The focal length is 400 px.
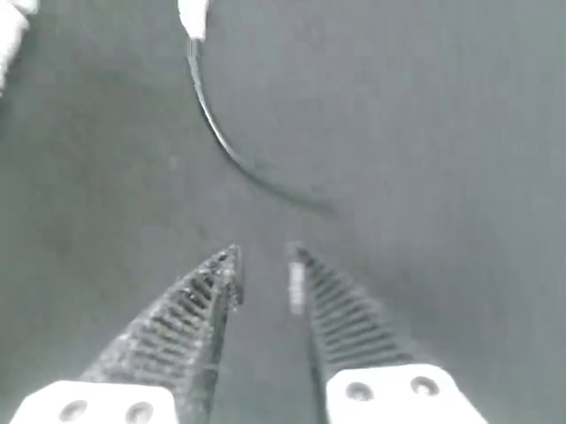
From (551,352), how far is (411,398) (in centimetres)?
21.1

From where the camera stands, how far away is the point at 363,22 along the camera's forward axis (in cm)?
23.2

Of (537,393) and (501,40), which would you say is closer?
(537,393)

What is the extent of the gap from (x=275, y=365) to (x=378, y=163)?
0.392 ft

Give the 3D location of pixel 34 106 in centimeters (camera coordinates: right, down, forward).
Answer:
(-11.6, -4.7, 19.1)

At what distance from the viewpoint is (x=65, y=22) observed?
19.9cm

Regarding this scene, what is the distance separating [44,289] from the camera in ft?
0.599

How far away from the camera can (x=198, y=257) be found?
0.649ft

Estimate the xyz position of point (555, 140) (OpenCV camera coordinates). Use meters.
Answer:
(0.172, -0.040, 0.250)

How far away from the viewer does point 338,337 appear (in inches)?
3.52

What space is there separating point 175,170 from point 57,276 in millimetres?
72

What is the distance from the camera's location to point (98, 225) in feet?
0.625

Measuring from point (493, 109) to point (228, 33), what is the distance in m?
0.163

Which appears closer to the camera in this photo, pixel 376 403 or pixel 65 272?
pixel 376 403

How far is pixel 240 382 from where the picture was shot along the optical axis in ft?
0.637

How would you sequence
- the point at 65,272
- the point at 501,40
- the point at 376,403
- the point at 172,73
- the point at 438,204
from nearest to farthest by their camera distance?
the point at 376,403, the point at 65,272, the point at 172,73, the point at 438,204, the point at 501,40

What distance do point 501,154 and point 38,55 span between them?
257mm

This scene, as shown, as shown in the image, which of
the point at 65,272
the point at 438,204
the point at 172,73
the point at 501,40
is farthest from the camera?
the point at 501,40

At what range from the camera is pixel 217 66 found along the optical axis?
0.212m

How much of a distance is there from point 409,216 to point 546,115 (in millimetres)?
117

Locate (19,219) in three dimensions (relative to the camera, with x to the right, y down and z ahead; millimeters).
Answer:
(-118, 6, 184)

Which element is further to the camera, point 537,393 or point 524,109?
point 524,109

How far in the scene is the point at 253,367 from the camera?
0.644 feet
